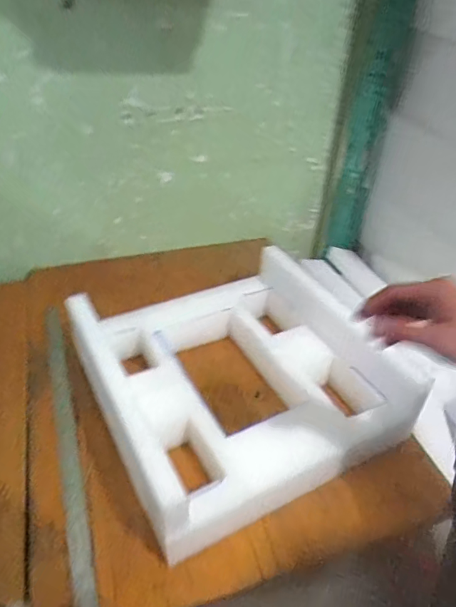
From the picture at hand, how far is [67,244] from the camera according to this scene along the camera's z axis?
107.4cm

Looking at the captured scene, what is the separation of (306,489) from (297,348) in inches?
9.79

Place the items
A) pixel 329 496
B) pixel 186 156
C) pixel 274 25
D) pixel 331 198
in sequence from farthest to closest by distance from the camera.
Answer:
pixel 331 198 > pixel 186 156 > pixel 274 25 > pixel 329 496

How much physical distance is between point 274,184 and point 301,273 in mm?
330

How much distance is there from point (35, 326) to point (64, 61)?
19.67 inches

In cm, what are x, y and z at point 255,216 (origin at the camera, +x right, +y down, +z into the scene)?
(7.2, -22.7, 121.3)

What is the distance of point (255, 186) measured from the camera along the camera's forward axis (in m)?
1.13

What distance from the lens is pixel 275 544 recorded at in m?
0.64

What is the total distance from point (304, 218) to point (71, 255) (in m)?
0.60

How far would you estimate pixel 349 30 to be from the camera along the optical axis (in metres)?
0.79

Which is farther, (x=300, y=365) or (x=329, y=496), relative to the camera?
(x=300, y=365)

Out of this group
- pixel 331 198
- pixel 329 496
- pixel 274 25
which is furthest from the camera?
pixel 331 198

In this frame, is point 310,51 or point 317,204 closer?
point 310,51

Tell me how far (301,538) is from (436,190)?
0.81 metres

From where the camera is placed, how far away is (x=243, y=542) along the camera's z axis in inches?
24.83

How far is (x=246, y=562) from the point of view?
0.62 metres

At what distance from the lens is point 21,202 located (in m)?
0.98

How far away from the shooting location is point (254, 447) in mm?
671

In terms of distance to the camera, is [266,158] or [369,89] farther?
[266,158]

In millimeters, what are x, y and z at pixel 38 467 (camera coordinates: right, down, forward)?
(-287, 248, 706)

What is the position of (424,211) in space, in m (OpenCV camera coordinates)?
(0.486, -0.226, 1.151)

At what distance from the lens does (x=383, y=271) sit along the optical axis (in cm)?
114.6

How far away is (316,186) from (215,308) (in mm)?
494
